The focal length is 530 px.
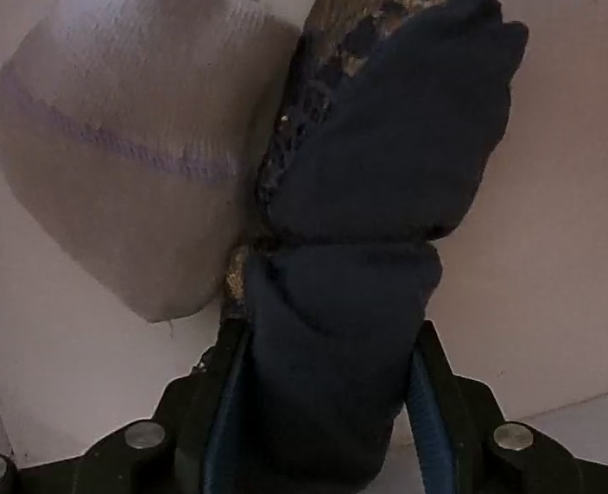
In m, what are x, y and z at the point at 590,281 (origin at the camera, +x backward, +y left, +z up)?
(-0.171, -0.102, -0.015)

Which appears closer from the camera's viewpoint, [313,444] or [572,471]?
[572,471]

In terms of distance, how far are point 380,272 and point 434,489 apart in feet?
0.133

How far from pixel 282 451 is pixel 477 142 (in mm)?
73

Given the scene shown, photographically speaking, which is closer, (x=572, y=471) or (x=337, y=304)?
(x=572, y=471)

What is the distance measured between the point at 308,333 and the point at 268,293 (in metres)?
0.011

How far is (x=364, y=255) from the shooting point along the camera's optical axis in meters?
0.097

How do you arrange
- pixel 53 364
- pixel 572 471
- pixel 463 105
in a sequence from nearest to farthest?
pixel 572 471, pixel 463 105, pixel 53 364

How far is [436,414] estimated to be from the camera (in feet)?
0.284

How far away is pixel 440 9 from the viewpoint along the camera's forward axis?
0.085m

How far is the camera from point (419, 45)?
8.6 centimetres

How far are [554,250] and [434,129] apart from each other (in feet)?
0.333

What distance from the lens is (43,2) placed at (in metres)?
0.138

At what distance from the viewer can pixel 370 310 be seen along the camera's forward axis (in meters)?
0.098

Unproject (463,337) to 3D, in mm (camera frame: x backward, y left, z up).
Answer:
(-172, -53, -31)

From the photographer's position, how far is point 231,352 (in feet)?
0.334

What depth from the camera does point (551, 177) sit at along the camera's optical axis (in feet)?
0.531

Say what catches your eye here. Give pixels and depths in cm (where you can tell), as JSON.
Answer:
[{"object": "navy roll", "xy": [382, 145], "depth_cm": 9.2}, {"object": "taupe roll", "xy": [131, 145]}]
